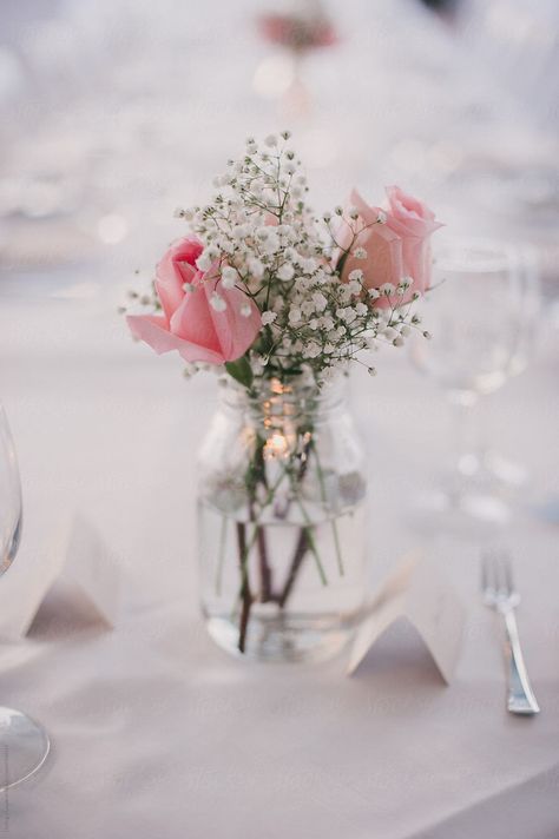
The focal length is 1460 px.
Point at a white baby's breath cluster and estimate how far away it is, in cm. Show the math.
Position in the image: (291, 268)
Opposite edges: (228, 162), (372, 371)
Apparent span = √((372 - 228)² + (371 - 162)²) = 254 px
True span ≈ 11.4 cm
Distance = focal length · true span / apparent span = 1460 · 11.4 / 254 = 65.5 cm
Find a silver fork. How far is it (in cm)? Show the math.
Position in the image: (506, 608)
Opposite edges: (492, 553), (526, 713)
Apparent span = √((526 - 492)² + (713 - 553)²) = 164 px
True span ≈ 8.6 cm
Distance = focal length · true span / apparent span = 1460 · 8.6 / 164 = 76.6 cm
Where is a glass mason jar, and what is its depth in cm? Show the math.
Position in the image: (281, 521)
Opposite edges: (281, 660), (283, 384)
Apparent span = √((283 - 281)² + (660 - 384)²) = 276 px
True span ≈ 13.8 cm
Distance = focal length · true span / apparent span = 1460 · 13.8 / 276 = 73.0 cm
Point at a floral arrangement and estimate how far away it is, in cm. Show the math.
Position in the image: (283, 339)
Opposite edges: (244, 651), (287, 134)
Apparent span = √((287 - 244)² + (651 - 134)²) = 519 px
True span ≈ 23.4 cm
Distance = focal length · true span / apparent span = 1460 · 23.4 / 519 = 65.8 cm
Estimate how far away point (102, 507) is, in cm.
87.8
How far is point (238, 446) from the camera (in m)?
0.724
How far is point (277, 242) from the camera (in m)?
0.629
